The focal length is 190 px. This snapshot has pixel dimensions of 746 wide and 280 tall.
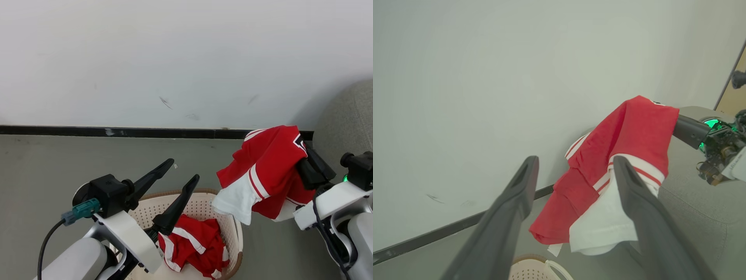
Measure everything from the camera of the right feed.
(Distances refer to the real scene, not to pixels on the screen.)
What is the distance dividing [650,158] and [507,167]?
55.6 cm

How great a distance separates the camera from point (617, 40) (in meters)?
0.64

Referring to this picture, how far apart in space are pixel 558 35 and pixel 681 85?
35.14 inches

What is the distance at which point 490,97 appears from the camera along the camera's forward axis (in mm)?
516

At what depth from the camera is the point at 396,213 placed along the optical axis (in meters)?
0.53

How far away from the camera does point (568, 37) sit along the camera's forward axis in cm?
54.4

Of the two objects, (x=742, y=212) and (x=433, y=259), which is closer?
(x=742, y=212)

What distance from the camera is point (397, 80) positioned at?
40.0cm

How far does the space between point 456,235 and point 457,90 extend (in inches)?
18.61

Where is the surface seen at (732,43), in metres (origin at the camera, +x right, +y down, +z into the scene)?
(1.237, -0.695, 1.192)

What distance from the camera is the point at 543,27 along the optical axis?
1.628 ft

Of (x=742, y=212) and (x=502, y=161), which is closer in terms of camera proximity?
(x=742, y=212)

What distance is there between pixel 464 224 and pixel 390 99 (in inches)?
17.74

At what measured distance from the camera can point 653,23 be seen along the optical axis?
0.69 metres

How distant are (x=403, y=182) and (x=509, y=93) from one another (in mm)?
343

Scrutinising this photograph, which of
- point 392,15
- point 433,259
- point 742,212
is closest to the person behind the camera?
point 392,15

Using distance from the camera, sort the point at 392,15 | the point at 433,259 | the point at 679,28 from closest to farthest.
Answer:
1. the point at 392,15
2. the point at 433,259
3. the point at 679,28

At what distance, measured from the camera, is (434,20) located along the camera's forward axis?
38.2 centimetres

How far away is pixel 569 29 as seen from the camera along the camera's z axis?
536 millimetres

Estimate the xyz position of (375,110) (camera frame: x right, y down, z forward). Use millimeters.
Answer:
(-370, -60, 404)

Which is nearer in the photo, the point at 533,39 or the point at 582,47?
the point at 533,39

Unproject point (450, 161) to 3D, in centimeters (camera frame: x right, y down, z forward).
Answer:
(-29.3, 5.8, 54.5)

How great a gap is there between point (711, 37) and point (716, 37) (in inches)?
3.16
